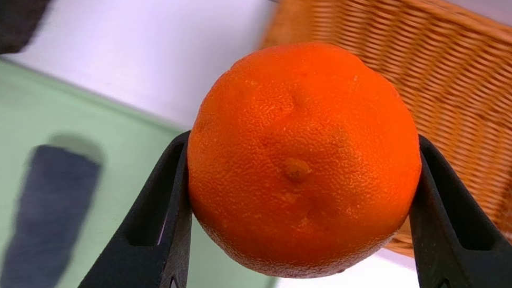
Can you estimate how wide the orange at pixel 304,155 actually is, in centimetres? 6.4
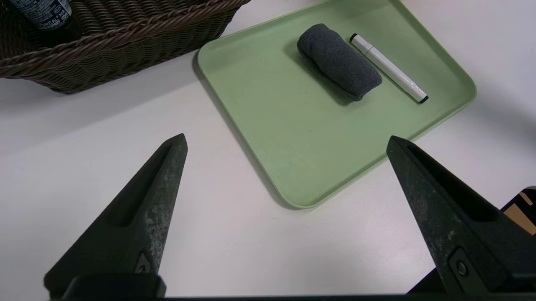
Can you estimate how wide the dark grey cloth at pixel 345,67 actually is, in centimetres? 5.4
